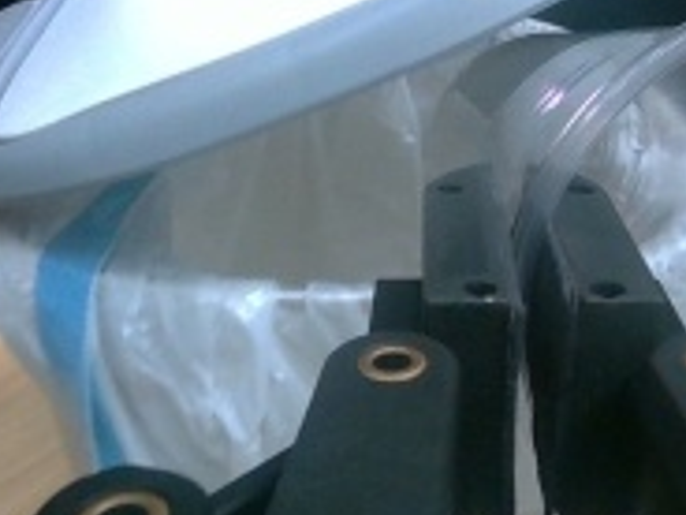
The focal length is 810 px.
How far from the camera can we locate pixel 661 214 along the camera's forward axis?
0.195 meters

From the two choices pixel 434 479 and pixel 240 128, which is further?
pixel 240 128

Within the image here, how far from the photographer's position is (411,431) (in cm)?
6.5

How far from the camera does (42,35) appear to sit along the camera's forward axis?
22.7 cm

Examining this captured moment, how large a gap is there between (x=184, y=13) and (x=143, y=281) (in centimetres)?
5.9

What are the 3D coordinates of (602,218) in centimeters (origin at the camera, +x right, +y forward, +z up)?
(3.2, 9.6, 0.5)

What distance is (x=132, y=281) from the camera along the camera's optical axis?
0.586ft

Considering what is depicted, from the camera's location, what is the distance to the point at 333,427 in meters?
0.066

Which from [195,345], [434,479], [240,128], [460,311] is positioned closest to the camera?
[434,479]

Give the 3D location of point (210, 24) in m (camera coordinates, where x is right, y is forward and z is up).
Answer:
(-0.027, 0.166, 0.047)

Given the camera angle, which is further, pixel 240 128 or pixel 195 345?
pixel 195 345

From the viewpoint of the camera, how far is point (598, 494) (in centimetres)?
8.3

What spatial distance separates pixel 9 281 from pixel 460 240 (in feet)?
0.412

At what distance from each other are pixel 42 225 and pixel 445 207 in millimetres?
118

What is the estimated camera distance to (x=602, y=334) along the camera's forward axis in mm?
78

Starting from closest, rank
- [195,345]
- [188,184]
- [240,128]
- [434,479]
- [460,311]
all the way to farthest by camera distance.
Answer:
1. [434,479]
2. [460,311]
3. [240,128]
4. [195,345]
5. [188,184]

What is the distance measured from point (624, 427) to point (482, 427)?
0.014 meters

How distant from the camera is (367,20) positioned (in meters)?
0.141

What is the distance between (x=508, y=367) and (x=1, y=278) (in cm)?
13.8

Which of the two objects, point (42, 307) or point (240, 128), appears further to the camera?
point (42, 307)

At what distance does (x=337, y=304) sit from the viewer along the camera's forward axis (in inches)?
7.05

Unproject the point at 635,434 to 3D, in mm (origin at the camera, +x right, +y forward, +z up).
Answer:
(29, 79, -18)
